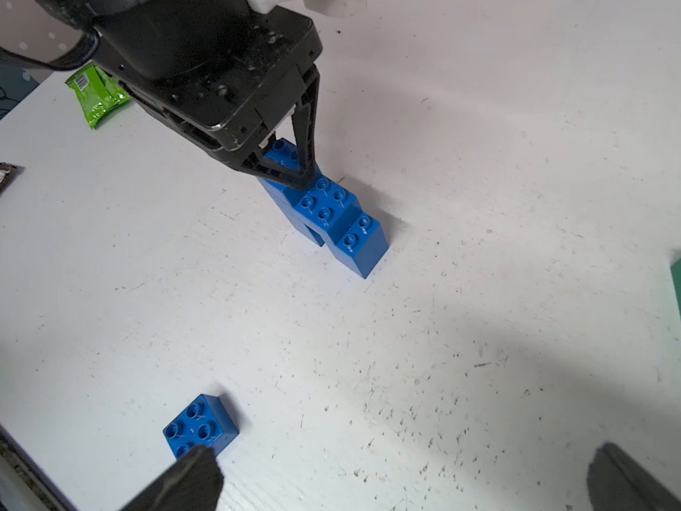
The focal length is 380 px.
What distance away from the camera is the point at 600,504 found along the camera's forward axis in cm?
8.2

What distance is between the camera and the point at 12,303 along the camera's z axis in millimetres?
388

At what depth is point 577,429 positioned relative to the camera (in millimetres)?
213

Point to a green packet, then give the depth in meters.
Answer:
(96,93), 0.471 meters

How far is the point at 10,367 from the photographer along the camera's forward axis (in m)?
0.36

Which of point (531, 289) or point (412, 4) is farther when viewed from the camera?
point (412, 4)

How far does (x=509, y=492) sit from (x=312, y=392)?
0.14 metres

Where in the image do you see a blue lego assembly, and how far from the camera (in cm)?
(335, 218), 25.8 cm

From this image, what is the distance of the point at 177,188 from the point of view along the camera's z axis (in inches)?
15.46

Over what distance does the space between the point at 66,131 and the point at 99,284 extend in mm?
207

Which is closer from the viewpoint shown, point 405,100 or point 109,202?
point 405,100

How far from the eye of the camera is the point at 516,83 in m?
0.33

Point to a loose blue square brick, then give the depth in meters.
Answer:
[201,427], 0.264 meters

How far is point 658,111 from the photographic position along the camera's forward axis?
27.8cm

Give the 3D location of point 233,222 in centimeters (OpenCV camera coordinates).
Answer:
(-9.1, -2.8, 35.6)

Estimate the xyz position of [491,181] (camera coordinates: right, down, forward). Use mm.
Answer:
(127, -57, 297)

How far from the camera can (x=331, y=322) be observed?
11.41 inches

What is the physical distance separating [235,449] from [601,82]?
40.7 cm

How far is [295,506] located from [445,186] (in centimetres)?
23.9

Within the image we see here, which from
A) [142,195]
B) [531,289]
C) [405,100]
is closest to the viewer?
[531,289]
